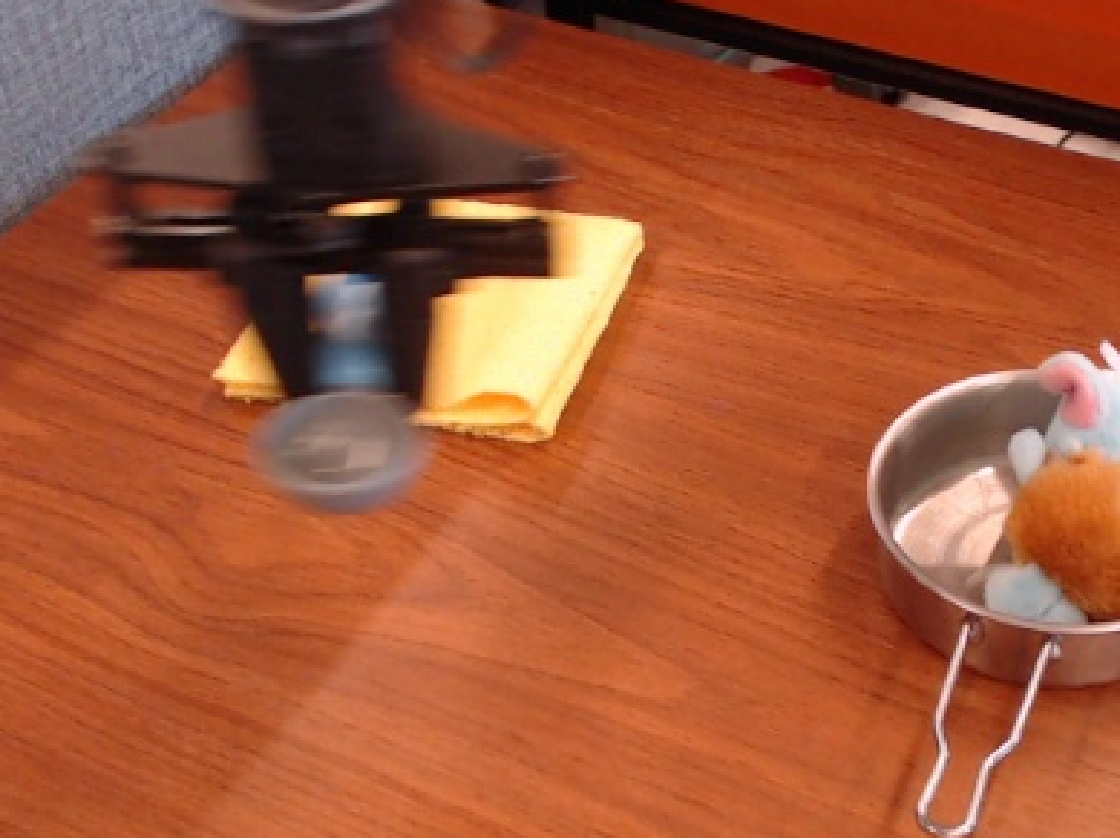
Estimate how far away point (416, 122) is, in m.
0.390
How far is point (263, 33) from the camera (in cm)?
34.5
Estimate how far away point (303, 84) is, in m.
0.354
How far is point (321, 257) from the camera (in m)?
0.392
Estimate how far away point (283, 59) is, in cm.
35.0
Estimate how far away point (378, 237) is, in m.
0.389
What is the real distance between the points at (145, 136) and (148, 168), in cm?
1.2
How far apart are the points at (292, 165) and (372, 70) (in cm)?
3.0
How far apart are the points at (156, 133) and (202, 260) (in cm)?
2.9
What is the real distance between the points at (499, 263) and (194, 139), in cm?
7.0
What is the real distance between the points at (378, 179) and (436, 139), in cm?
2.1
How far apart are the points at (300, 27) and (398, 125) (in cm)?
4.2
